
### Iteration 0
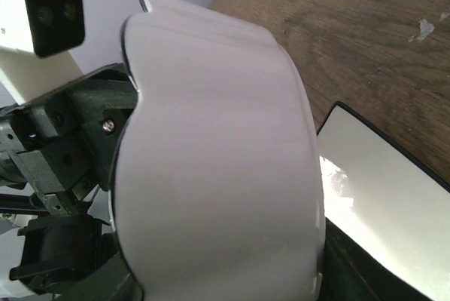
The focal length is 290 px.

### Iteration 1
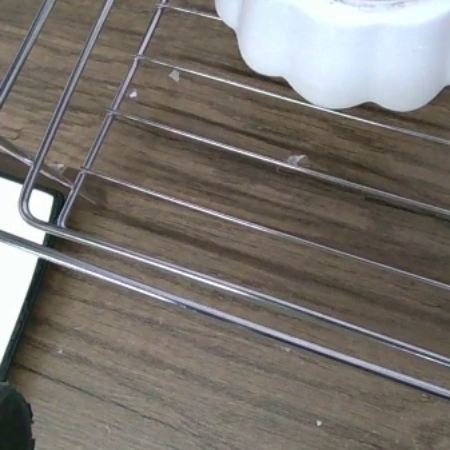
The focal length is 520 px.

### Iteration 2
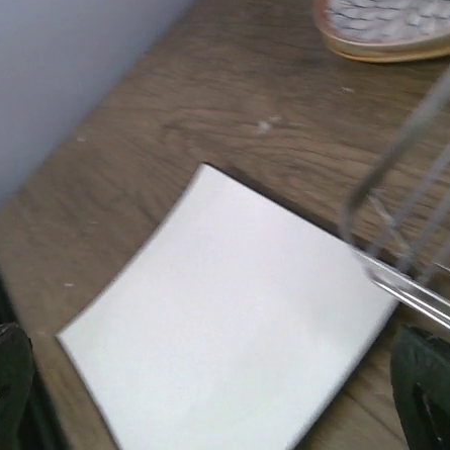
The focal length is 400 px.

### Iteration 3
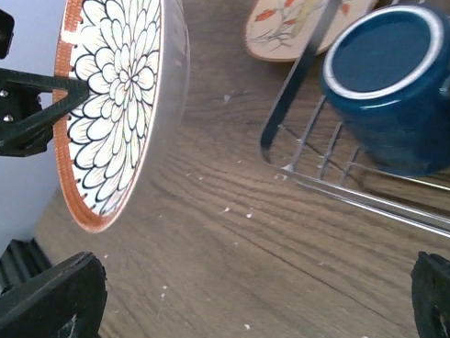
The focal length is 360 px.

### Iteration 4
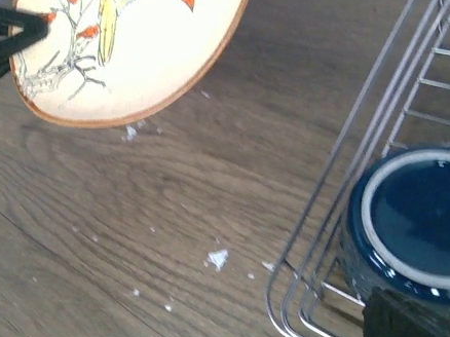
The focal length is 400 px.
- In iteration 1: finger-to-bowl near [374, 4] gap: 15 centimetres
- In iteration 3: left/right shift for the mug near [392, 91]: 7 centimetres right
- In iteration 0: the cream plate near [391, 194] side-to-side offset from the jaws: 9 centimetres right
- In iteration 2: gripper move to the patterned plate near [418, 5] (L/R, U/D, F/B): 19 centimetres right; 9 centimetres up; 33 centimetres forward
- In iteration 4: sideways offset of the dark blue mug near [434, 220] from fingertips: 13 centimetres right
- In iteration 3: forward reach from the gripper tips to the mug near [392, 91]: 12 centimetres
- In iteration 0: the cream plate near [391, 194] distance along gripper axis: 8 centimetres
